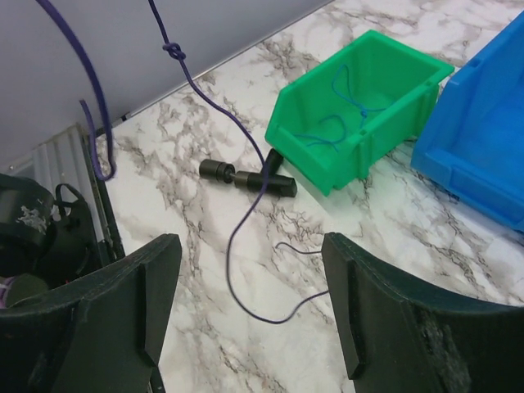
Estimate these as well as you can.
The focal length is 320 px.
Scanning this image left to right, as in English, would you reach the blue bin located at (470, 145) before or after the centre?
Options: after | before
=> after
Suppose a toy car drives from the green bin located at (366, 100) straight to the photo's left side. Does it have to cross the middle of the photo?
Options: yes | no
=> yes
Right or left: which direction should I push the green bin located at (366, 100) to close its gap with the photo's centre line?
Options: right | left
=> left
